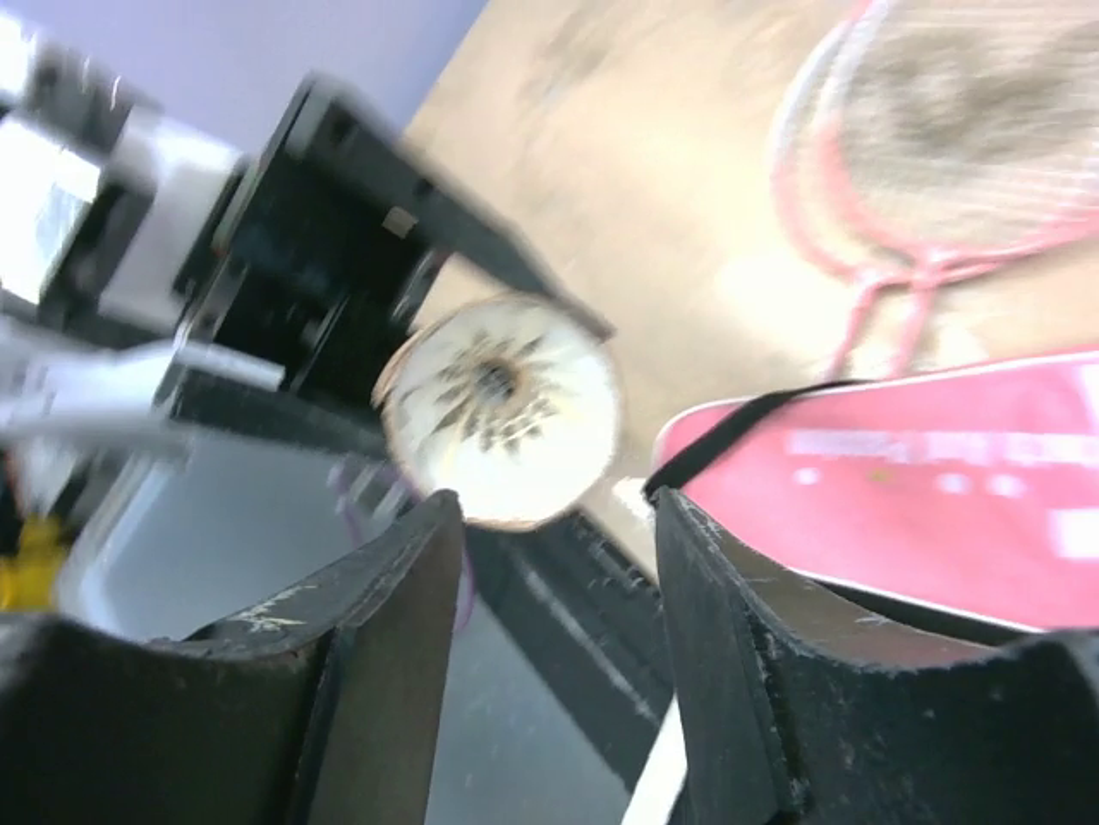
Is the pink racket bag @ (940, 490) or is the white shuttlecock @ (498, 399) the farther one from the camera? pink racket bag
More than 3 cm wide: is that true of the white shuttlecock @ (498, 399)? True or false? true
